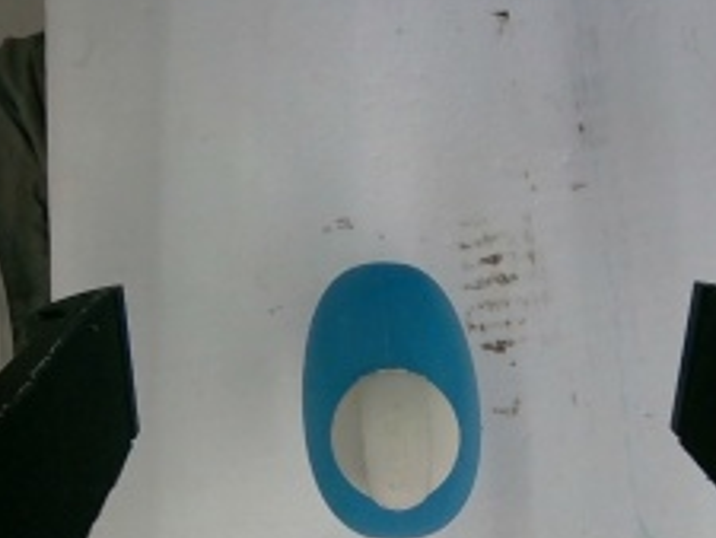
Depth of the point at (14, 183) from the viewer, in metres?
0.422 m
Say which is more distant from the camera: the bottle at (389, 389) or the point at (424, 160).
the point at (424, 160)
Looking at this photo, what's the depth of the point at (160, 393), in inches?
14.3 in
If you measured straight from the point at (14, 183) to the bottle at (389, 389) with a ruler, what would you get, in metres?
0.345 m
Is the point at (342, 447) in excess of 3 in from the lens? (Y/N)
Y
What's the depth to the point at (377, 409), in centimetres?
16.9 cm
